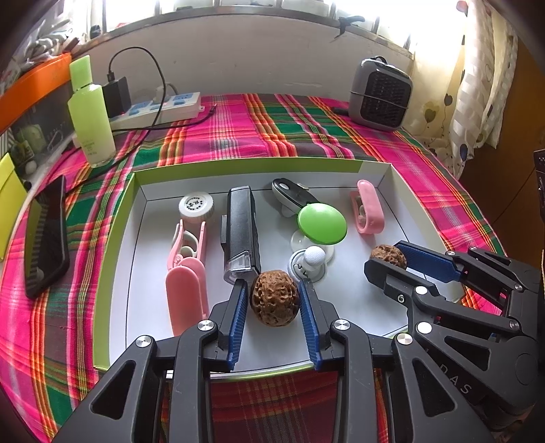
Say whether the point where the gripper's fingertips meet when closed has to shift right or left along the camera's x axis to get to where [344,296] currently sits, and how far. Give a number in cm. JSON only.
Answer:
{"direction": "right", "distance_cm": 5.0}

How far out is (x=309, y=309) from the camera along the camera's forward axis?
0.295 feet

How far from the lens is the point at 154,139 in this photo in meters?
0.236

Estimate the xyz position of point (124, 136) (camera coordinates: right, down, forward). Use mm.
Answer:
(-233, -150, 245)

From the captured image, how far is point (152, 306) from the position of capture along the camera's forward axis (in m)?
0.115

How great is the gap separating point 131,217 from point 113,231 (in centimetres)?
2.9

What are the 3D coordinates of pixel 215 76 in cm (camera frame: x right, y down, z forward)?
(-13.3, -36.4, 38.2)

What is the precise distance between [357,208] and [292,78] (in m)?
0.443

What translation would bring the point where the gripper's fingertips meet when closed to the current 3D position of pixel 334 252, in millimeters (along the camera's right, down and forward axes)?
(48, -19, 25)

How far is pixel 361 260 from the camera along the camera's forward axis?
0.153m

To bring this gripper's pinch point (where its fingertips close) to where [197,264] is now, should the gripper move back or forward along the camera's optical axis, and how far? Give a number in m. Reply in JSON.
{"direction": "back", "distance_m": 0.021}

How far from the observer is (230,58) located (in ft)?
1.168

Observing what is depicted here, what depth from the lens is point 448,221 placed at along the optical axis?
19.9 centimetres

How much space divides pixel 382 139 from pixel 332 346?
1.164 feet

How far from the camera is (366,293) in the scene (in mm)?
137

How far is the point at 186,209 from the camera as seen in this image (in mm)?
141

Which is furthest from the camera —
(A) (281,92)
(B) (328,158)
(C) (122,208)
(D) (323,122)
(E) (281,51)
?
(A) (281,92)

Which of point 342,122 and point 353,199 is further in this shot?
point 342,122

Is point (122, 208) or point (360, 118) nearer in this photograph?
point (122, 208)

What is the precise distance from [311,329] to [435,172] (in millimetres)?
359

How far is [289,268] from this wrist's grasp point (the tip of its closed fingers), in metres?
0.018

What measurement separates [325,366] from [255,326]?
0.201 feet

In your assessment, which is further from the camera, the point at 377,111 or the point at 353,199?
the point at 377,111

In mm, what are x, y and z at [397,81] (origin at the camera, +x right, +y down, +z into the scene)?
(216, -258, 245)

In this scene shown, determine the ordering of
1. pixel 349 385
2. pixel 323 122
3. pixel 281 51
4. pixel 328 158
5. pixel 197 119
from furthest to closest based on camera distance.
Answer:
1. pixel 281 51
2. pixel 323 122
3. pixel 197 119
4. pixel 328 158
5. pixel 349 385

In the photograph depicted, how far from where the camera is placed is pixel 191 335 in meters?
0.070

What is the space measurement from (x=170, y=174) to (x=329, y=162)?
0.135 m
